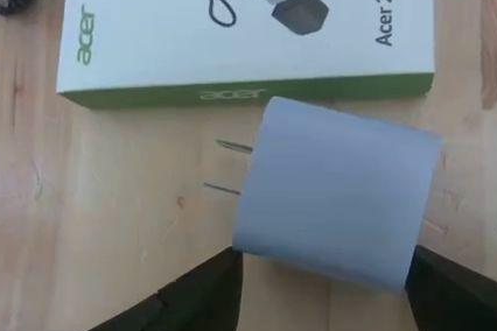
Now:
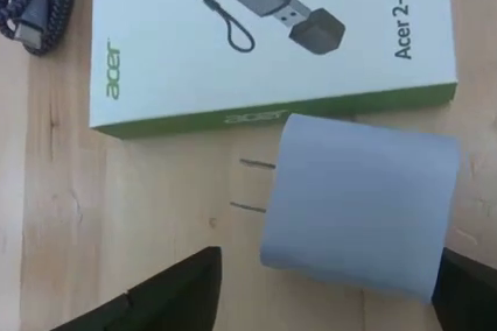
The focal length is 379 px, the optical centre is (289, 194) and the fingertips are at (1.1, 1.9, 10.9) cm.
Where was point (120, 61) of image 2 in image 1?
[94, 25]
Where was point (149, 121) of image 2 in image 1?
[121, 91]
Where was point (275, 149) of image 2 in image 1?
[254, 132]
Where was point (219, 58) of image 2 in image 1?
[198, 32]
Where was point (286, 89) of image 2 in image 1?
[264, 67]
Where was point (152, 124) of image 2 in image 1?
[123, 94]
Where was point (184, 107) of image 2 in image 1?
[159, 79]
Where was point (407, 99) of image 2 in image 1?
[385, 86]
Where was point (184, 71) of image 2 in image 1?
[161, 42]
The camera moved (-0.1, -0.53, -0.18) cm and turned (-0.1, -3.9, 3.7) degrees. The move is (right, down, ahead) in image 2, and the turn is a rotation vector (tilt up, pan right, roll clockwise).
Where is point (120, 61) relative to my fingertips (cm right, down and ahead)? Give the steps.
Match in image 1: (94, 25)
Lens distortion: small
With the camera's turn undone = (94, 25) rotated by (0.1, 3.9, -3.7) degrees = (115, 41)
Parallax in y = 41 - 61 = -20 px
Pixels from centre = 41 - 194 = -153 px
Depth = (focal length * move down - pixels from centre * move ahead) / parallax = (379 * (-0.53) - (-153) * (-0.18)) / (-20) = (-200.87 - 27.54) / (-20) = -228.41 / (-20) = 11.4 cm
Right of the camera = (x - centre x) * depth / focal length = (120 - 289) * 11.4 / 379 = -5.1 cm
Down from the camera = (y - centre y) * depth / focal length = (61 - 194) * 11.4 / 379 = -4.0 cm
From the fingertips = (right, down, depth) - fingertips = (-5.1, -4.0, 11.4) - (1.1, 1.9, 10.9) = (-6.2, -5.9, 0.5) cm
Would the fingertips close on that exact spot? no
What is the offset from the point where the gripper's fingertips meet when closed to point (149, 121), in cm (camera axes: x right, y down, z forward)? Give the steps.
Match in image 1: (121, 91)
Lens distortion: small
With the camera's turn undone = (121, 91) rotated by (0.1, 3.9, -3.7) degrees = (145, 103)
Parallax in y = 103 - 121 = -18 px
Pixels from centre = 103 - 194 = -91 px
Depth = (focal length * move down - pixels from centre * move ahead) / parallax = (379 * (-0.53) - (-91) * (-0.18)) / (-18) = (-200.87 - 16.38) / (-18) = -217.25 / (-18) = 12.1 cm
Right of the camera = (x - centre x) * depth / focal length = (149 - 289) * 12.1 / 379 = -4.5 cm
Down from the camera = (y - centre y) * depth / focal length = (121 - 194) * 12.1 / 379 = -2.3 cm
From the fingertips = (right, down, depth) - fingertips = (-4.5, -2.3, 12.1) - (1.1, 1.9, 10.9) = (-5.6, -4.2, 1.2) cm
Would the fingertips close on that exact spot? no
